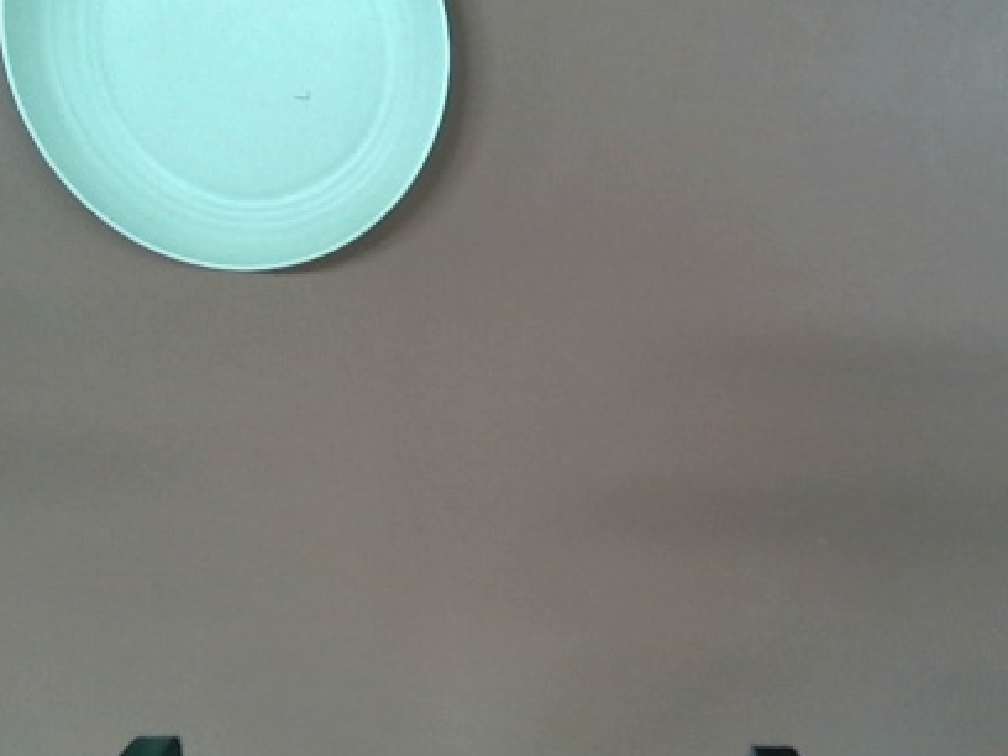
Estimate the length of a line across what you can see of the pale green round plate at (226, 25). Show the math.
Physical size ≈ 22.5 cm
Opposite edges: (3, 43), (448, 43)
Size in pixels = 448 - 3 = 445 px
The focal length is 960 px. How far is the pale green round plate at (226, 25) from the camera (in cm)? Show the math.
Distance = focal length × physical size / size in pixels = 960 × 22.5 / 445 = 48.5 cm
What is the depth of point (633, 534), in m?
0.61
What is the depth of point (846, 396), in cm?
58.0
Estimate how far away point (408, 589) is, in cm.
61.5
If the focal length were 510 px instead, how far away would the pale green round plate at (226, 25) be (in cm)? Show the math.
Distance = focal length × physical size / size in pixels = 510 × 22.5 / 445 = 25.8 cm
